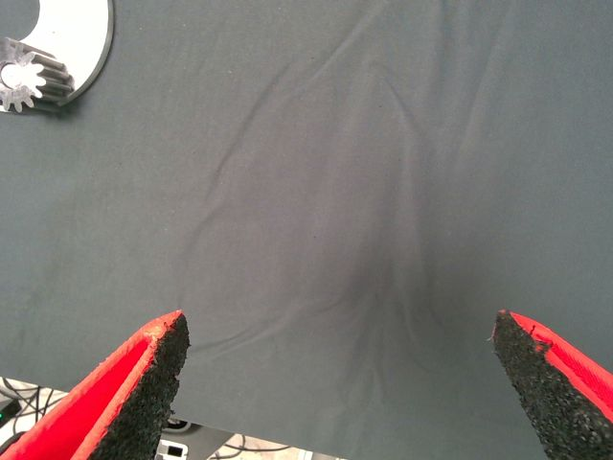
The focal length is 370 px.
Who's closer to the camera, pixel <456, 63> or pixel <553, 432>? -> pixel <553, 432>
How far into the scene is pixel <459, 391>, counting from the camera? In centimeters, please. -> approximately 30.0 cm
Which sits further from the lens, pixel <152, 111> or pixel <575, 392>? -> pixel <152, 111>
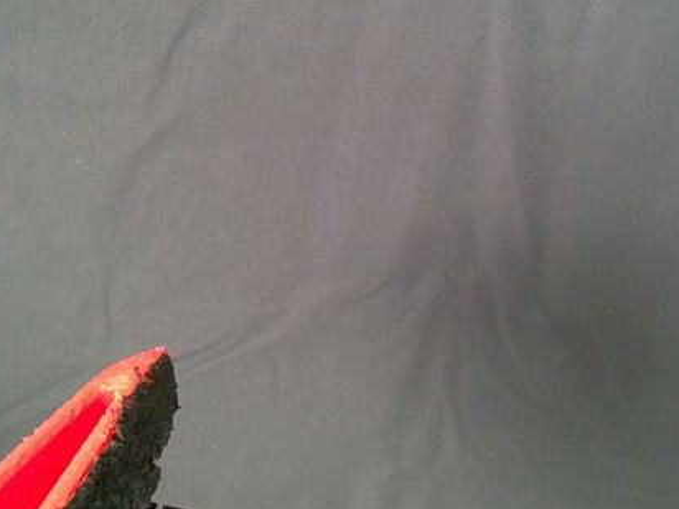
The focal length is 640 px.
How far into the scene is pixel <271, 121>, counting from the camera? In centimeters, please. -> approximately 26.8 cm
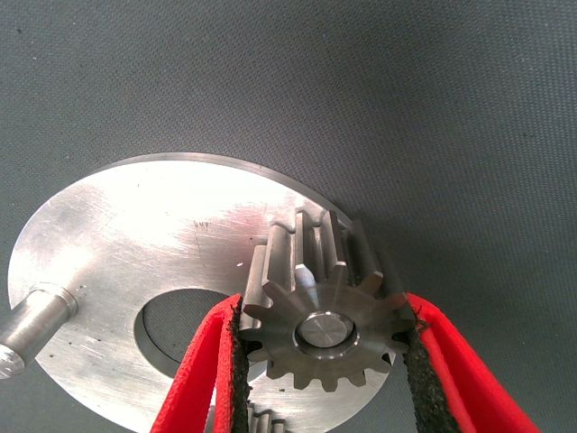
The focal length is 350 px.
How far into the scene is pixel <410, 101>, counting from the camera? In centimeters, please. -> approximately 8.4 cm
